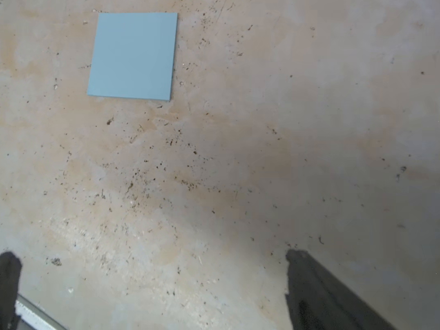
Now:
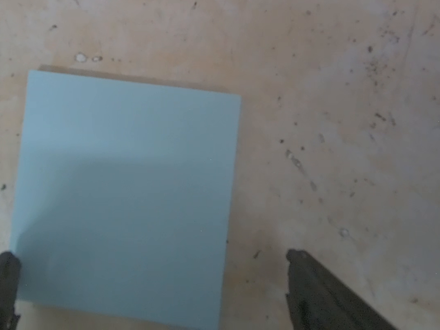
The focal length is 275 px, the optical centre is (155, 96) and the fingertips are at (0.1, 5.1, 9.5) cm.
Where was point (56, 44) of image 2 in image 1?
[86, 5]
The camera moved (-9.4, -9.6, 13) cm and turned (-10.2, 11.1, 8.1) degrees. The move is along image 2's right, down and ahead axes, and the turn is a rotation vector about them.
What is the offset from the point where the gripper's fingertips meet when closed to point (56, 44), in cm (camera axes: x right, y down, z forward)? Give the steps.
Same point in image 1: (86, 5)
Lens distortion: small, but non-square pixels can throw off triangulation
Depth by eye ≈ 10.3 cm
Right of the camera = (x - centre x) * depth / focal length = (56 - 155) * 10.3 / 275 = -3.7 cm
Down from the camera = (y - centre y) * depth / focal length = (44 - 96) * 10.3 / 275 = -1.9 cm
From the fingertips = (right, down, depth) - fingertips = (-3.7, -1.9, 10.3) - (0.1, 5.1, 9.5) = (-3.8, -7.0, 0.8) cm
Between the fingers? no
